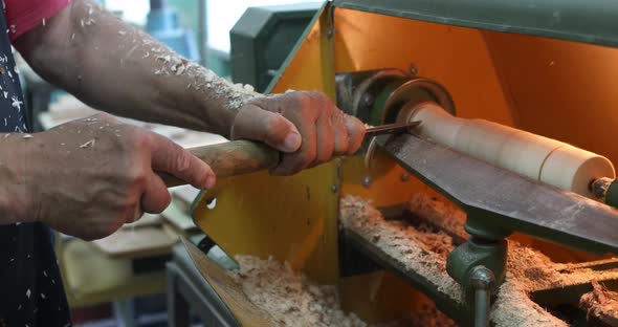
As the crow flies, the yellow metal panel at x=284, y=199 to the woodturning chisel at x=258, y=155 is 18 centimetres.
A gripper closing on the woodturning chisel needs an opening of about 3 centimetres.
